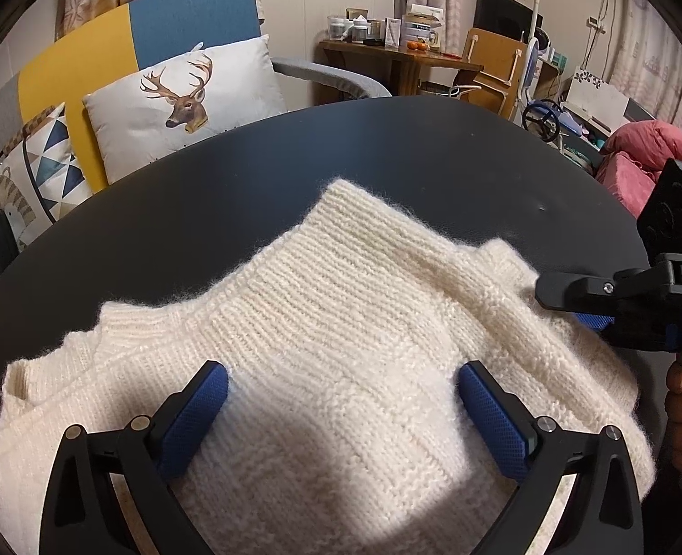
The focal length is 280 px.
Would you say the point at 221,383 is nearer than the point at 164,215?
Yes

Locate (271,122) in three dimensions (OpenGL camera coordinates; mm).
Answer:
(-84, 189, -296)

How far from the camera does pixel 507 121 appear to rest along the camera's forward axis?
37.3 cm

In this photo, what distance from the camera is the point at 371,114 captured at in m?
0.318

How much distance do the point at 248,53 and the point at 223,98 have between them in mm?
156

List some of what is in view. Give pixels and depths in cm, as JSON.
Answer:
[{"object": "cream knitted sweater", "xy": [346, 300], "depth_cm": 11.8}, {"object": "round dark table", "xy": [391, 154], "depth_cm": 24.7}, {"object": "deer cushion", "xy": [182, 99], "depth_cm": 47.1}, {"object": "wooden side table", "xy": [391, 58], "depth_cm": 72.2}]

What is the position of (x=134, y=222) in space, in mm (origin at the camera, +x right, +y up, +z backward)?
(-171, 47, -183)

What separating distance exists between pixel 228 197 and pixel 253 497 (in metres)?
0.196

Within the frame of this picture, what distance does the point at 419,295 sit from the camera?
0.388ft

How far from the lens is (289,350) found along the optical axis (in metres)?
0.106

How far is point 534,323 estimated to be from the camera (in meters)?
0.100

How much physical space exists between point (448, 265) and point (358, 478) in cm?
9.3

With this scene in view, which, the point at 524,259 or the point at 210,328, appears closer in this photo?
the point at 210,328

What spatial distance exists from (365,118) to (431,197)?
0.562ft

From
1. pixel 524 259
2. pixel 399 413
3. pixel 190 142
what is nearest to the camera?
pixel 399 413

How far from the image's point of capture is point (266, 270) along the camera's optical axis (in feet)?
0.420

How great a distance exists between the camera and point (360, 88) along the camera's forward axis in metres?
0.470

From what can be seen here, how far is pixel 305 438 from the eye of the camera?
81 millimetres
